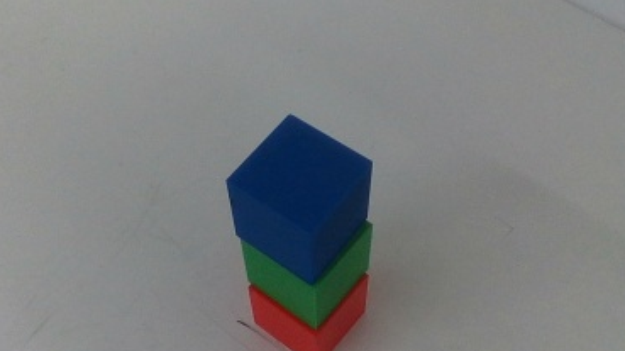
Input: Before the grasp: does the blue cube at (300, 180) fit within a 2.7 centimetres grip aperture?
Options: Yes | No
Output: No
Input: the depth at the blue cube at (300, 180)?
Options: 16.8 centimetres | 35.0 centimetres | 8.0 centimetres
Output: 35.0 centimetres
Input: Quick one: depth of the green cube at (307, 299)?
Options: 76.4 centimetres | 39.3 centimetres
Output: 39.3 centimetres
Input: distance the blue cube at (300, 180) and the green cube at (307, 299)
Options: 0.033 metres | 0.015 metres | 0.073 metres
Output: 0.073 metres
